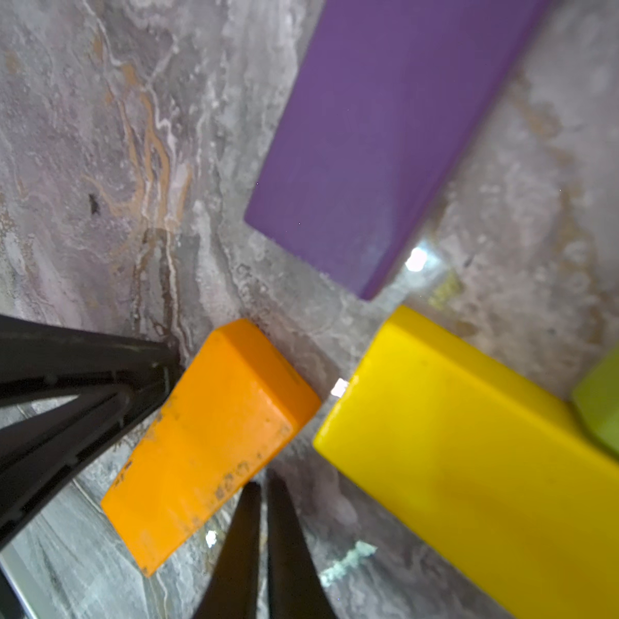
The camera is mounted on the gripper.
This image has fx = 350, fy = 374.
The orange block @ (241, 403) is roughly 28 millimetres across.
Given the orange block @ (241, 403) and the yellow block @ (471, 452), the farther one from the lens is the orange block.
